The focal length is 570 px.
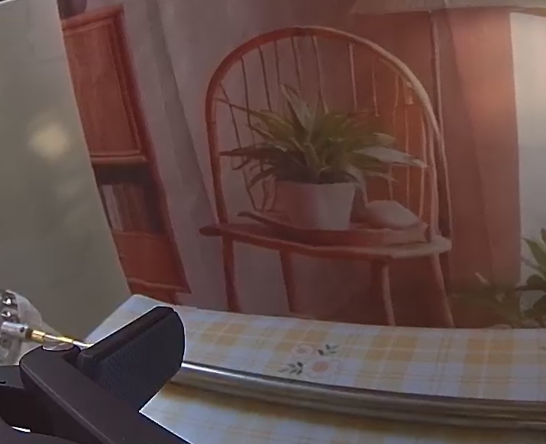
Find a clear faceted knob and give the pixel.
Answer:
(4, 319)

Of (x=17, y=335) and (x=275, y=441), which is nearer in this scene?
(x=275, y=441)

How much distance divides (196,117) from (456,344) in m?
0.606

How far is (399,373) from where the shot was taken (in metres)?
0.558

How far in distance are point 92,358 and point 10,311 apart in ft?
2.530

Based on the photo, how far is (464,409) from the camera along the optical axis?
453 mm

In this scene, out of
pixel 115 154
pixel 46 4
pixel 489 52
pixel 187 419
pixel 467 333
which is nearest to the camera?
pixel 187 419

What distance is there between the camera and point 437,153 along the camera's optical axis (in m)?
0.808

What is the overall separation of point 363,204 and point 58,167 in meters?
0.834

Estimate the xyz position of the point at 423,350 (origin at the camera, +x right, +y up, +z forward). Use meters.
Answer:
(0.157, -0.139, 0.587)

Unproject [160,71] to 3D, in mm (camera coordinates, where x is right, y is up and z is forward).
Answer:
(-204, 261, 978)

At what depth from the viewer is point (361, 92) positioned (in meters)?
0.821

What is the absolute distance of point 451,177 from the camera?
0.815 m

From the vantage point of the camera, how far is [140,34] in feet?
3.167

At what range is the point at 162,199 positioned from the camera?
1099 mm

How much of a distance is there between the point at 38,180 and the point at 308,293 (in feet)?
2.520

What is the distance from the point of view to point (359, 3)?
760 millimetres

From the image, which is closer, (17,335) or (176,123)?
(17,335)
